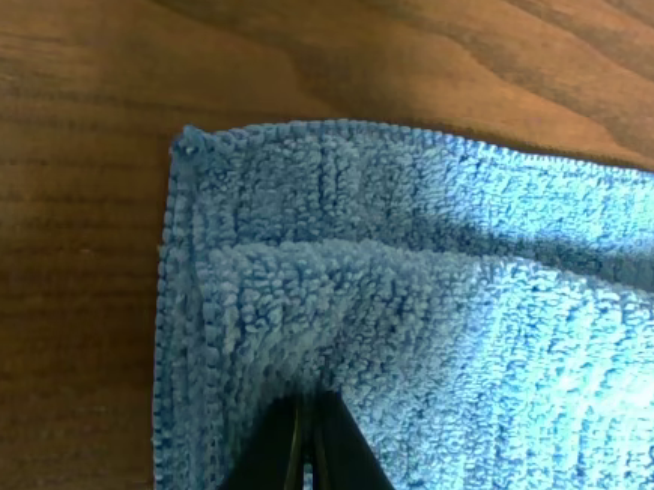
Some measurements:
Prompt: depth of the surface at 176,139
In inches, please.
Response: Approx. 3.3 in.

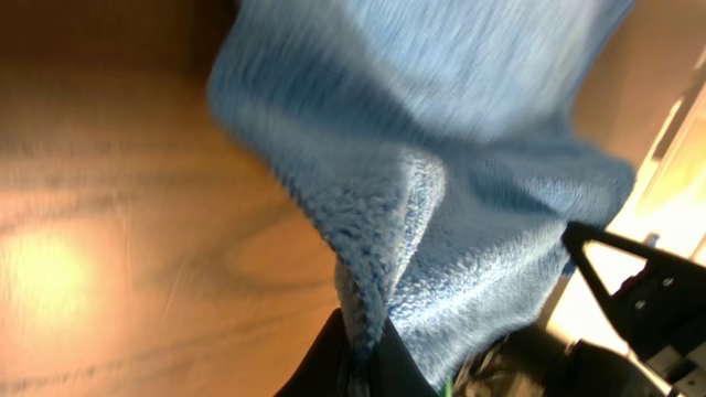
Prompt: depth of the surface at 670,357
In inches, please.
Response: Approx. 8.0 in.

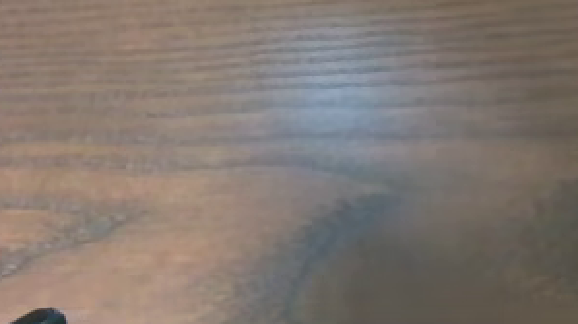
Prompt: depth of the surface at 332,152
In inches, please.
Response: Approx. 8.2 in.

